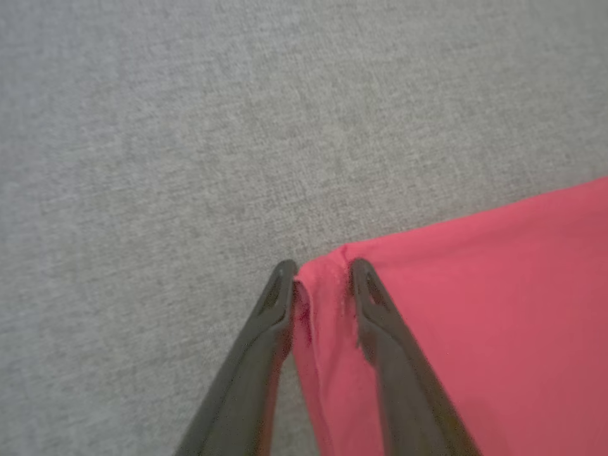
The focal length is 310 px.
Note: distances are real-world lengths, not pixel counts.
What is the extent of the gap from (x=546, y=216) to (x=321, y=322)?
0.089m

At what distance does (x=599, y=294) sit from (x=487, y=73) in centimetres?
9.2

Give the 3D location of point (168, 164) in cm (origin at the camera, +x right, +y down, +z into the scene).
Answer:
(-4.3, -2.0, 10.2)

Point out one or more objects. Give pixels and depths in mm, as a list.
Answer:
- garment [519,303]: 96 mm

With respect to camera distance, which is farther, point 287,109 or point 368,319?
point 287,109

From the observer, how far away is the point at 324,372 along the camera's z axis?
0.288 feet

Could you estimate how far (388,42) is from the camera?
4.64 inches

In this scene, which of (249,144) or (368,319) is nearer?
(368,319)

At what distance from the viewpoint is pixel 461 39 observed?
121mm

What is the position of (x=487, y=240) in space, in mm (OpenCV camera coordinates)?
(62, 4, 101)

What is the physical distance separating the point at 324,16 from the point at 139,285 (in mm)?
116

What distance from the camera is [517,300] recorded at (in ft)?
0.315

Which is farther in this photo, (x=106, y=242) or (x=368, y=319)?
(x=106, y=242)

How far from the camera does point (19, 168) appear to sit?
0.099m

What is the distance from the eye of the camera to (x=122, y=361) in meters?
0.089

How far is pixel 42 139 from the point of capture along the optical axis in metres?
0.101

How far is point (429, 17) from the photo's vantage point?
123mm

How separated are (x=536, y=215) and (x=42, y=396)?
0.166 metres
